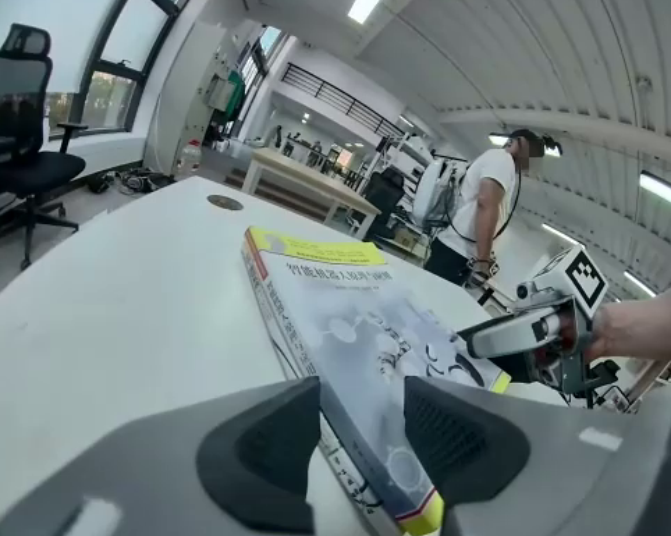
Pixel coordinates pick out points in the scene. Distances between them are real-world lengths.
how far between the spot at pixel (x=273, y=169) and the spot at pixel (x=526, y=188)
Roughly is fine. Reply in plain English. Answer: Somewhere around 5.1 m.
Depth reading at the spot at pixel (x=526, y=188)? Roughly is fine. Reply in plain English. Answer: Looks like 3.3 m.
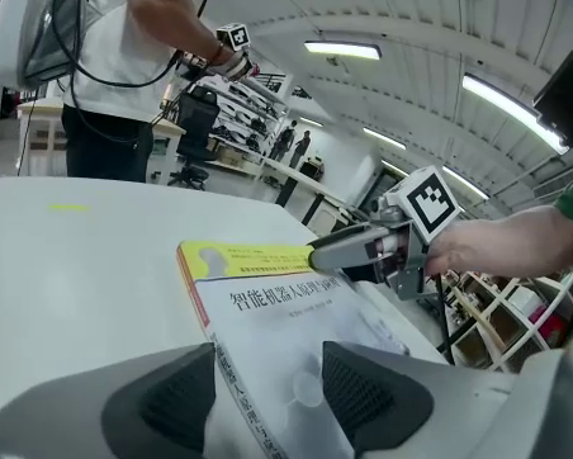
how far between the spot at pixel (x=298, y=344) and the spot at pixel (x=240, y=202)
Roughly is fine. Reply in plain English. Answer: Somewhere around 0.3 m.
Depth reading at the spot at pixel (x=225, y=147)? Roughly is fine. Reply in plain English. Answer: Looks like 3.5 m.
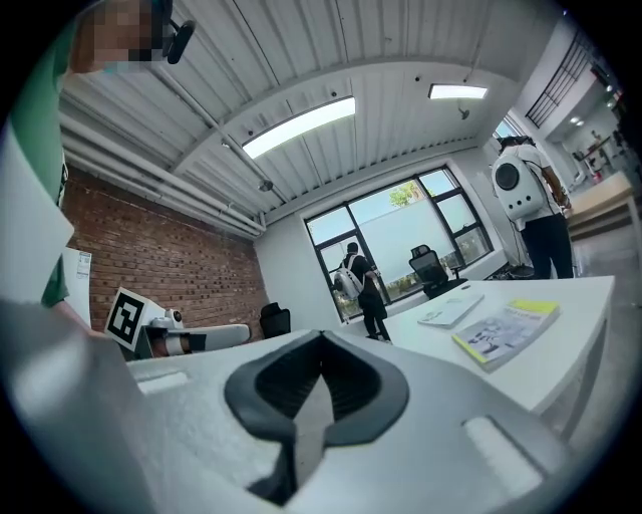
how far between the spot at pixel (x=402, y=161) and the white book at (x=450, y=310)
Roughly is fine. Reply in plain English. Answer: Somewhere around 3.1 m.
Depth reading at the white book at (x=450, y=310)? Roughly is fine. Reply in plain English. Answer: Looks like 0.5 m.
